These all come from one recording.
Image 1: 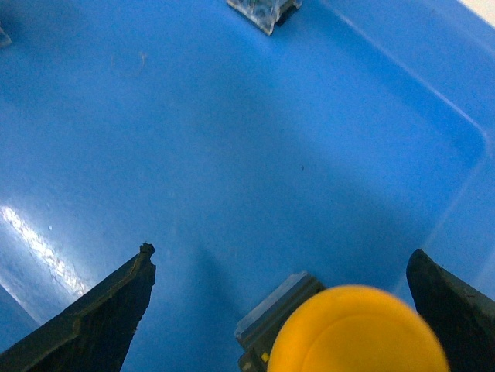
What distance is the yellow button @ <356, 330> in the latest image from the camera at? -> About 2.7 inches
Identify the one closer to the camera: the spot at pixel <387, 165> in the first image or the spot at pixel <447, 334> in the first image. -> The spot at pixel <447, 334> in the first image
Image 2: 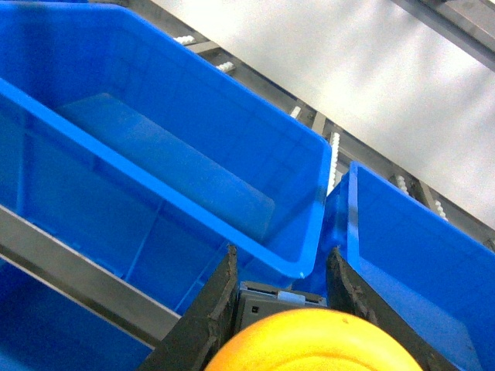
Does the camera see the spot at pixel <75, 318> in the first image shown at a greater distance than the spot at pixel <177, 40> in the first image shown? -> No
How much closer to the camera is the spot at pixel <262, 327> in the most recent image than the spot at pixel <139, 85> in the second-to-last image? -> 3.7 inches
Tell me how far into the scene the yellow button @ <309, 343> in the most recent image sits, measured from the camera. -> About 2.4 inches
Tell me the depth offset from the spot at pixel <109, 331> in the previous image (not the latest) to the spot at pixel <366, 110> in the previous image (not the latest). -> About 3.8 inches
